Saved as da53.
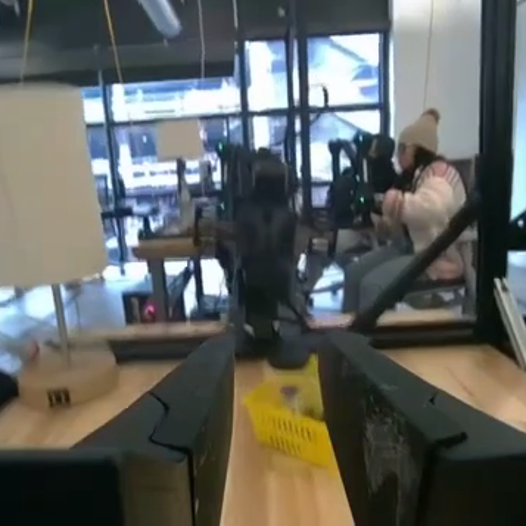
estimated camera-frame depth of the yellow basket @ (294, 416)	473 mm
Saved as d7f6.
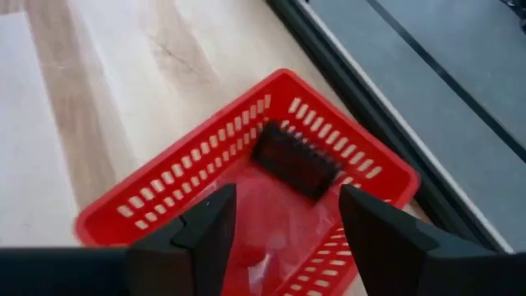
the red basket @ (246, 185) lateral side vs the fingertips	left
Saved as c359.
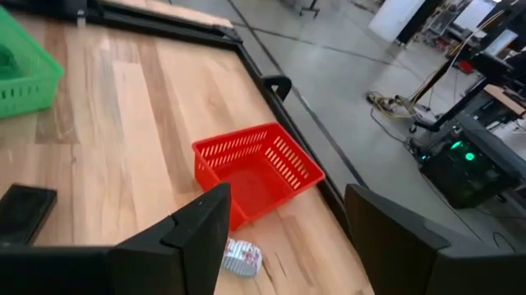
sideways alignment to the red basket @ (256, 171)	left: 20 mm
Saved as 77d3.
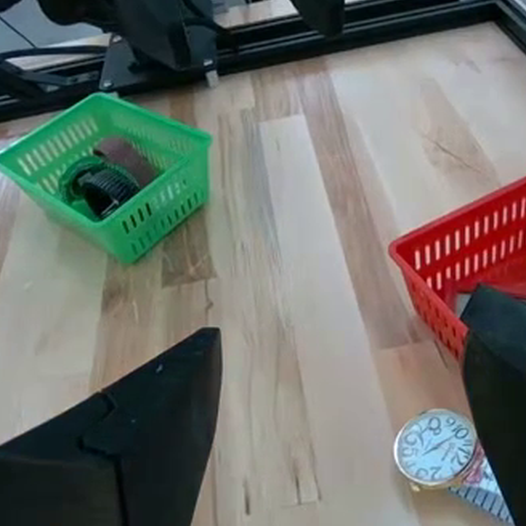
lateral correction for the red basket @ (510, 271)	right
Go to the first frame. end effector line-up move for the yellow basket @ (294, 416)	right: 45 mm / down: 247 mm
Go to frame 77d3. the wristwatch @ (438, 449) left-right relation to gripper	right
